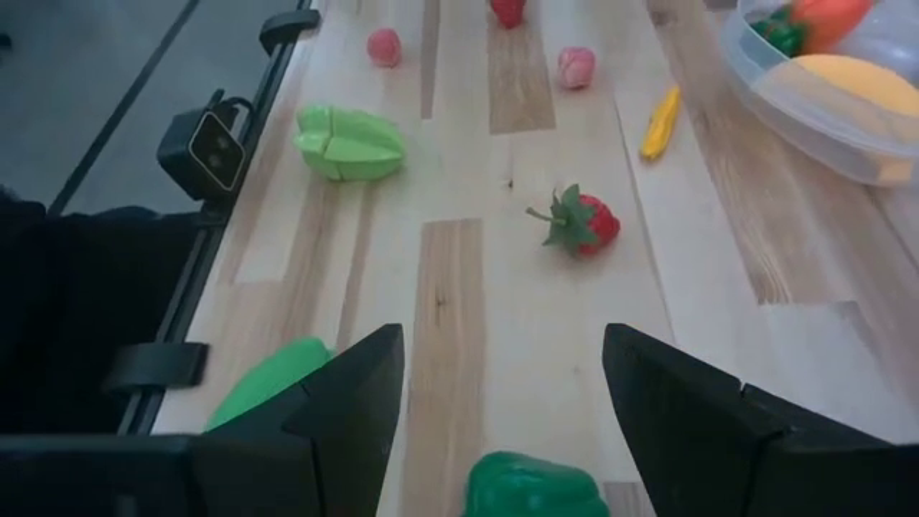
| distance from fingertips to the strawberry at 585,227 | 15.0 cm |
